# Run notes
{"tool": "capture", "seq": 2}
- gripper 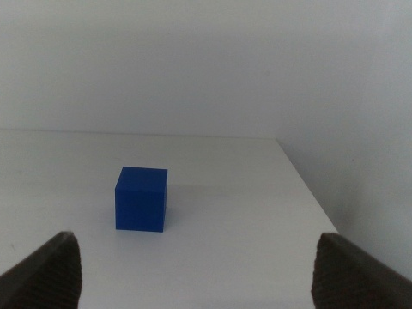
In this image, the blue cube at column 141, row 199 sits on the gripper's left.
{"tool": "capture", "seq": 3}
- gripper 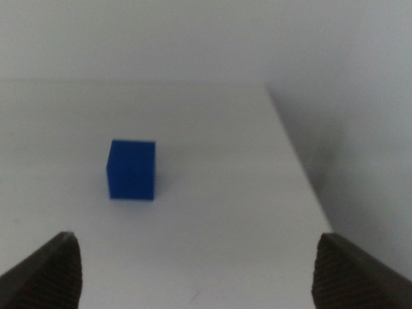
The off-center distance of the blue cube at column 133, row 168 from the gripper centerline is 5.7 cm to the left.
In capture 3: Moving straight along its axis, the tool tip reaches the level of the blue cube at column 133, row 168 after 28.3 cm.
